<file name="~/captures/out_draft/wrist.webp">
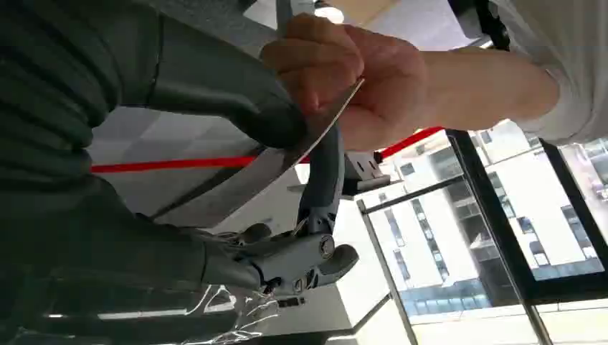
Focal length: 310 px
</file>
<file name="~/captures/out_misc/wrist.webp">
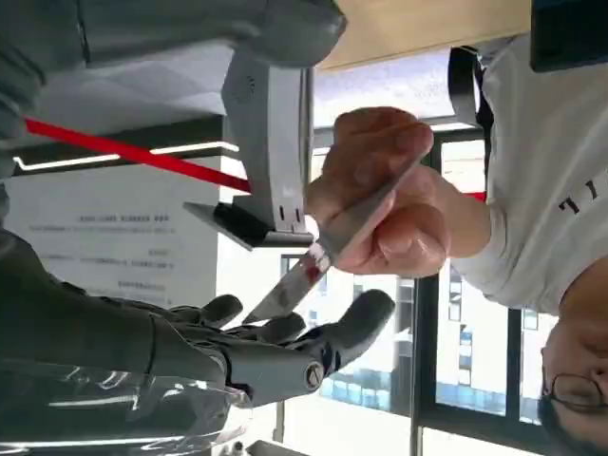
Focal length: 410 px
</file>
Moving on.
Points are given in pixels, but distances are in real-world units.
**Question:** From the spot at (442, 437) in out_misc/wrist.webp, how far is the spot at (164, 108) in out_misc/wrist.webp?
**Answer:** 349 cm

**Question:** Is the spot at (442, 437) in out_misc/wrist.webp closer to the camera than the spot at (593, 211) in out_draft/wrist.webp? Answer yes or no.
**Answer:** no

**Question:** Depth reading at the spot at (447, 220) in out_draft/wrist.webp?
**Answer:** 358 cm

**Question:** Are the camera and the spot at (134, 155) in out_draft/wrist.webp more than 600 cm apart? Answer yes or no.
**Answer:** no

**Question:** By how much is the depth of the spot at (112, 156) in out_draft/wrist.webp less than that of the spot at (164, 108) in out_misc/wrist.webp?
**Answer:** 60 cm

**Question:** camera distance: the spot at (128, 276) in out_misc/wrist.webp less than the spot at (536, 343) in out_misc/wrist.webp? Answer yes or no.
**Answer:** no

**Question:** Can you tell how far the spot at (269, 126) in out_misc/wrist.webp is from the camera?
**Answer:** 135 cm

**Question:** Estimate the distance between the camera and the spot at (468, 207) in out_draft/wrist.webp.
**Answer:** 343 cm

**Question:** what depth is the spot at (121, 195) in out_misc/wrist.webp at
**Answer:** 394 cm

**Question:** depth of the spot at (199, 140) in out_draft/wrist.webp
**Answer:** 309 cm

